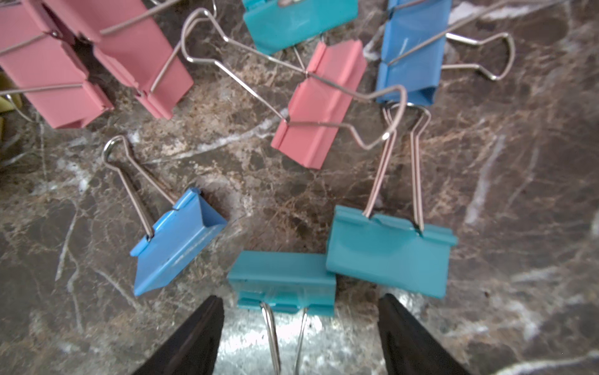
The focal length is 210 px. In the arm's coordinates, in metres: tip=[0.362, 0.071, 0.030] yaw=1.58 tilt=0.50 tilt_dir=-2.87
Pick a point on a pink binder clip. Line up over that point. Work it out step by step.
Pink binder clip: at (132, 47)
Spot straight below the gripper: (300, 300)
Error right in the image ~ -0.067 m
Error up in the image ~ 0.103 m
Image right, in the arm's axes = (cos(yaw), sin(yaw)) = (cos(1.58), sin(1.58)) = (-0.009, 1.000)
Image up, in the arm's axes = (-sin(yaw), cos(yaw)) = (-1.000, -0.009)
Move = error right * image right + error up * image up = -0.067 * (-0.009, 1.000) + 0.103 * (-1.000, -0.009) = (-0.102, -0.068) m
Goal = tip + move = (0.362, 0.071) + (-0.102, -0.068) = (0.260, 0.003) m
Distance to move = sqrt((-0.102)**2 + (-0.068)**2) = 0.123 m
Lined up already (within 0.02 m)? 0.123 >= 0.02, so no
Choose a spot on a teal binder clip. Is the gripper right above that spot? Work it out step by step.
Teal binder clip: at (381, 249)
Spot straight below the gripper: (300, 300)
Error right in the image ~ 0.036 m
Error up in the image ~ 0.026 m
Image right, in the arm's axes = (cos(yaw), sin(yaw)) = (cos(1.58), sin(1.58)) = (-0.009, 1.000)
Image up, in the arm's axes = (-sin(yaw), cos(yaw)) = (-1.000, -0.009)
Move = error right * image right + error up * image up = 0.036 * (-0.009, 1.000) + 0.026 * (-1.000, -0.009) = (-0.026, 0.036) m
Goal = tip + move = (0.362, 0.071) + (-0.026, 0.036) = (0.336, 0.107) m
Distance to move = sqrt((-0.026)**2 + 0.036**2) = 0.044 m
Lined up (within 0.02 m)? 0.044 >= 0.02, so no
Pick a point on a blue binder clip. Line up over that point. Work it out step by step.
Blue binder clip: at (188, 227)
Spot straight below the gripper: (300, 300)
Error right in the image ~ -0.056 m
Error up in the image ~ 0.032 m
Image right, in the arm's axes = (cos(yaw), sin(yaw)) = (cos(1.58), sin(1.58)) = (-0.009, 1.000)
Image up, in the arm's axes = (-sin(yaw), cos(yaw)) = (-1.000, -0.009)
Move = error right * image right + error up * image up = -0.056 * (-0.009, 1.000) + 0.032 * (-1.000, -0.009) = (-0.031, -0.056) m
Goal = tip + move = (0.362, 0.071) + (-0.031, -0.056) = (0.331, 0.015) m
Distance to move = sqrt((-0.031)**2 + (-0.056)**2) = 0.064 m
Lined up already (within 0.02 m)? 0.064 >= 0.02, so no
